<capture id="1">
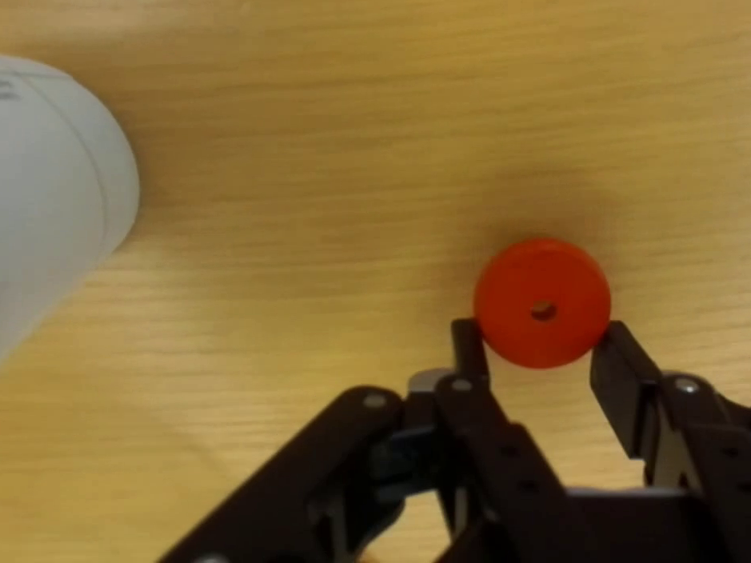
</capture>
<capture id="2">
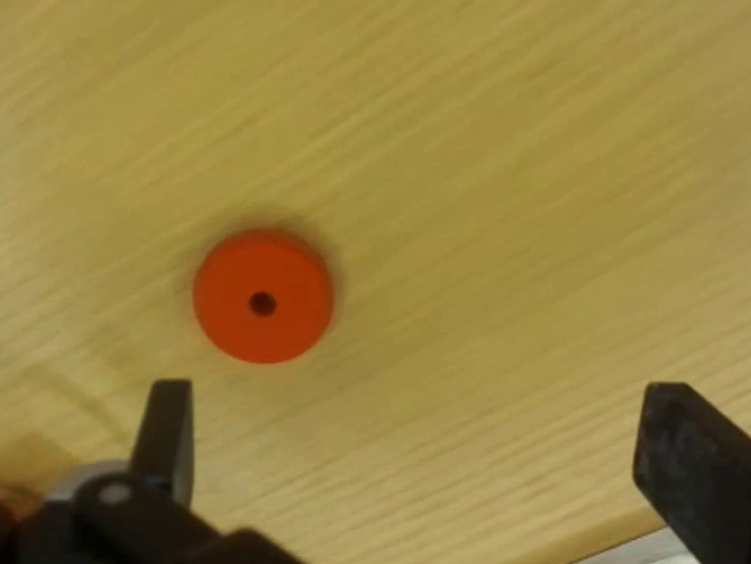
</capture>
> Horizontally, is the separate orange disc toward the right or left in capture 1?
right
